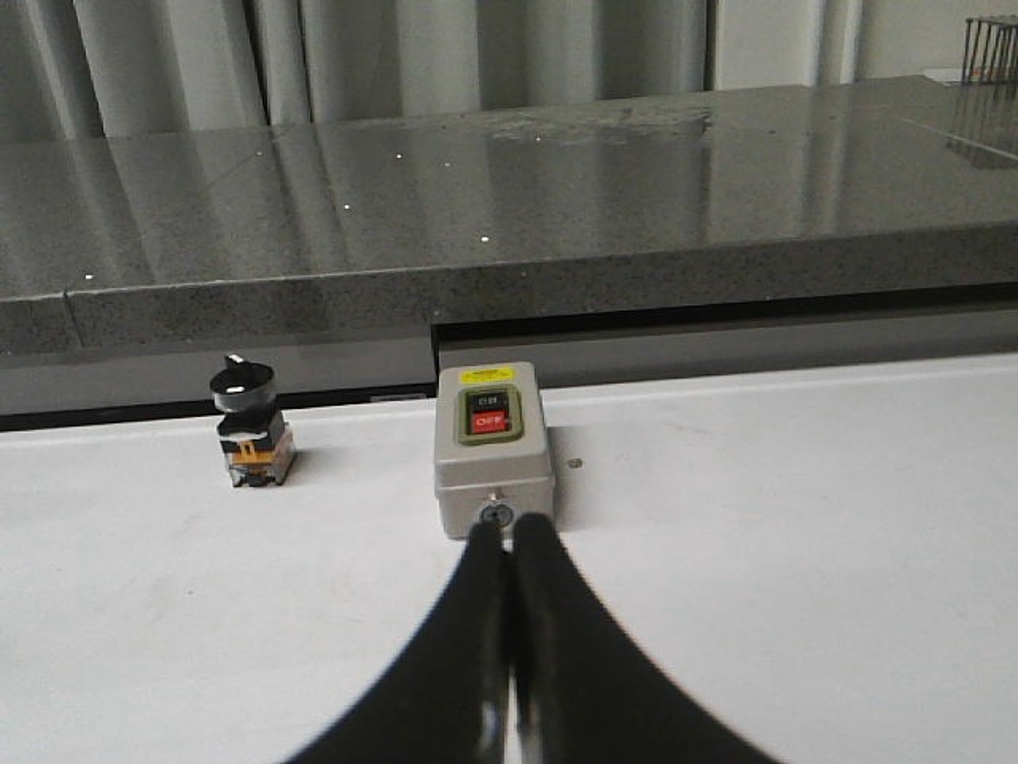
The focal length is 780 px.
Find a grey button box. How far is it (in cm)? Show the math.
Pixel: (495, 448)
Edges: (435, 454), (549, 445)
Size in pixels = sqrt((549 - 435)^2 + (454 - 445)^2) = 114 px
Actual size: about 5.6 cm
Depth = focal length * actual size / size in pixels = 780 * 5.6 / 114 = 38.3 cm
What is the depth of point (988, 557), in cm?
36.1
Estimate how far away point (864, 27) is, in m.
1.02
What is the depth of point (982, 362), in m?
0.53
